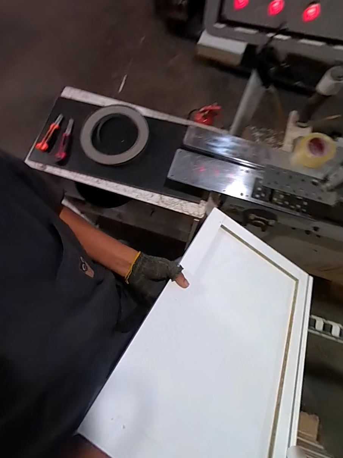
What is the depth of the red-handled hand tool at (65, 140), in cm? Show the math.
Opposite edges: (73, 119), (58, 162)
Actual size across the view: about 19.0 cm
Apparent size = sqrt((73 - 58)^2 + (162 - 119)^2) = 46 px
Focal length: about 230 px
Distance = focal length * actual size / apparent size = 230 * 19.0 / 46 = 95.0 cm
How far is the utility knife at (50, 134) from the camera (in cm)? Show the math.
Opposite edges: (63, 116), (38, 150)
Actual size across the view: about 17.7 cm
Apparent size = sqrt((63 - 38)^2 + (150 - 116)^2) = 42 px
Distance = focal length * actual size / apparent size = 230 * 17.7 / 42 = 96.9 cm
